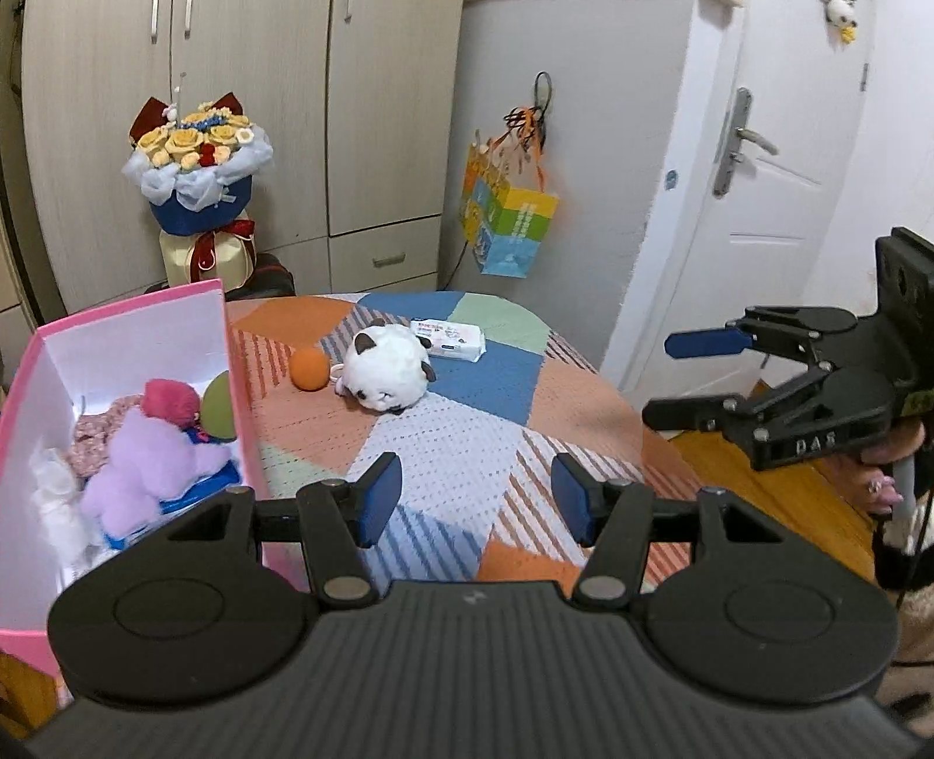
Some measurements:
Which is larger in real life: the flower bouquet or the orange foam ball? Answer in JSON.
=> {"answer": "flower bouquet"}
Using the orange foam ball as the anchor, say whether the pink box seen at (x=102, y=354) is right or left of it in the image. Answer in JSON.
=> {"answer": "left"}
which direction does the pink box seen at (x=102, y=354) need to be dragged to reach the round white plush toy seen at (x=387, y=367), right or left? Answer in JSON.
=> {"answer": "right"}
